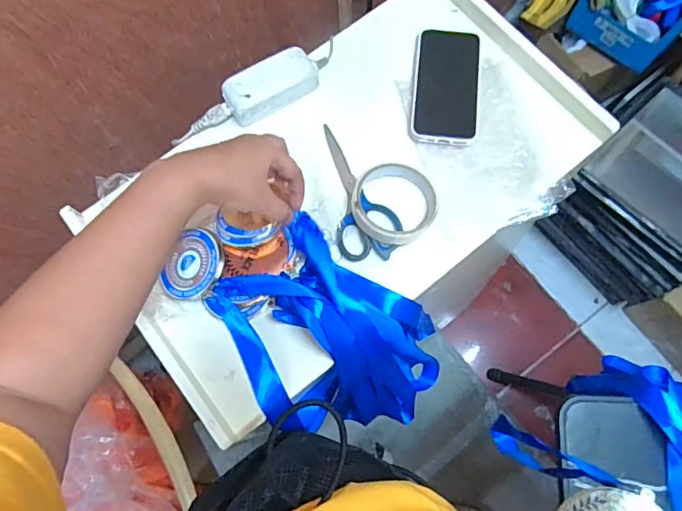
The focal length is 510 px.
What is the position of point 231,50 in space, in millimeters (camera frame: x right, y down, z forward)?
(-165, -309, 765)

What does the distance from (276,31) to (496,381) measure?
96.0cm

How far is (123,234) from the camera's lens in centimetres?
36.3

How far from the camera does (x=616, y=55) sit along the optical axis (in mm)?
1131

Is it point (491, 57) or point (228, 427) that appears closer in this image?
point (228, 427)

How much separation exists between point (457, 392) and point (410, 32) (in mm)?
910

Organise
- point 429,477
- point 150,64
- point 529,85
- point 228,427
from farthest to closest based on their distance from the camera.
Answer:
point 429,477
point 150,64
point 529,85
point 228,427

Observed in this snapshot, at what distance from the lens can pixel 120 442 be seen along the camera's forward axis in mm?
654

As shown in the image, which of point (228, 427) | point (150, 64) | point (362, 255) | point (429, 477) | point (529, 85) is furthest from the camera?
point (429, 477)

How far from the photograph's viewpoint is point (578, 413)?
0.60 m

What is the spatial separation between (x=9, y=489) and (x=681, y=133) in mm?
1471

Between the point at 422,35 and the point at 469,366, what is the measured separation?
0.91m

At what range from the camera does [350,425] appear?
1.18m

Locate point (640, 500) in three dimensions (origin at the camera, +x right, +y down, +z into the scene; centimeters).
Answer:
(18.9, 15.5, 32.0)

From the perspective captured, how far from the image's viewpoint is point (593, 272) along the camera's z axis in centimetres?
126.9

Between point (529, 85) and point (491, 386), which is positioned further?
point (491, 386)

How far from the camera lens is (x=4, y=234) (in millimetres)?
731

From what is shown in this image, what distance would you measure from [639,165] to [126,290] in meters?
1.55

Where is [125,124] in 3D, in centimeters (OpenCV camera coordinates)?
(-30.8, -18.7, 72.5)

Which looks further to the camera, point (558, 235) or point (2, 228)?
point (558, 235)

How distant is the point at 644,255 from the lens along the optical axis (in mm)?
1102

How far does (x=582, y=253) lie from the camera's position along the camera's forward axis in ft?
4.11

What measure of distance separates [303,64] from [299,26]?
304mm
